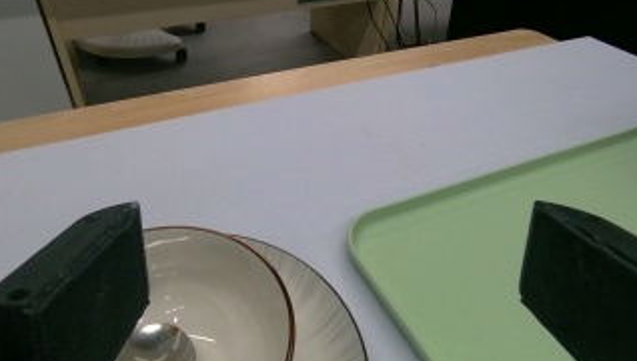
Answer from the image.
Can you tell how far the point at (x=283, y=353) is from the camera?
Approx. 6.9 in.
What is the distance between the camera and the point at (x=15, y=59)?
Approx. 44.8 in.
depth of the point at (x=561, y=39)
Approx. 49.3 in.
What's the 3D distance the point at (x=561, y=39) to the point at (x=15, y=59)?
Approx. 59.1 in.
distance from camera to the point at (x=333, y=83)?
Approx. 21.4 in.
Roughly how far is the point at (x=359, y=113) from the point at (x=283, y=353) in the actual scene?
Approx. 12.5 in.
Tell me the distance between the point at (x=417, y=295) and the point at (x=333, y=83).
Approx. 13.0 in.
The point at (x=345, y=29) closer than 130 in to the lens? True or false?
True.
